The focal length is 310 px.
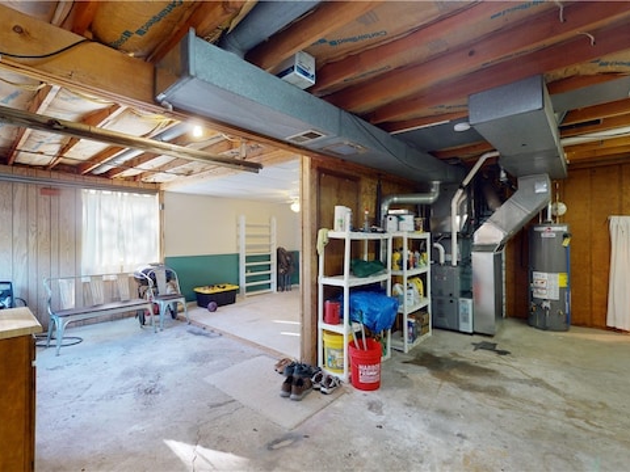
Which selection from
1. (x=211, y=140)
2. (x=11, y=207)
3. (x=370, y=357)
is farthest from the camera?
(x=11, y=207)

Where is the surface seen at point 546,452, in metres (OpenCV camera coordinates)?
(1.42, 1.34, 2.01)

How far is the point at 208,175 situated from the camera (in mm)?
4579

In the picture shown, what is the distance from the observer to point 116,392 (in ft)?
8.66

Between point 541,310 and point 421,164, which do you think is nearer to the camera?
point 421,164

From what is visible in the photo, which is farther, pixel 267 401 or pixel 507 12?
pixel 267 401

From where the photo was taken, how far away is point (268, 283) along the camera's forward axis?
7.43m

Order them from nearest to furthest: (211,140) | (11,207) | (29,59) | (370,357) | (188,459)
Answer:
1. (29,59)
2. (188,459)
3. (370,357)
4. (211,140)
5. (11,207)

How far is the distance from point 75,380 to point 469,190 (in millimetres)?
5346

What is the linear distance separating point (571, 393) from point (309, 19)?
347 cm

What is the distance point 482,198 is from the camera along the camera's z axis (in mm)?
5097

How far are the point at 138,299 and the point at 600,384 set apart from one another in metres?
5.56

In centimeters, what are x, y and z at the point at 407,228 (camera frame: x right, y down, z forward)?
(111, -9, 385)

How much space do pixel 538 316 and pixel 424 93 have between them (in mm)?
3920

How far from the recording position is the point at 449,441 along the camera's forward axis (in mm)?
2097

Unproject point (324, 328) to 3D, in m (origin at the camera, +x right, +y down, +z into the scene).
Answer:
(0.09, 0.88, 3.01)

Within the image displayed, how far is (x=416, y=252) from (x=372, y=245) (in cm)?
80

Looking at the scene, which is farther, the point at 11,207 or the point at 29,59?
the point at 11,207

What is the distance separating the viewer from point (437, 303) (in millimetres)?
4645

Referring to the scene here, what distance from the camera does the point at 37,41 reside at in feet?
4.37

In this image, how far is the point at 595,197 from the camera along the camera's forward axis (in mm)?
4911

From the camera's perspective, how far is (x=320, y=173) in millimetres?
3271

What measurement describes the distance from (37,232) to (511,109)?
5.69 metres
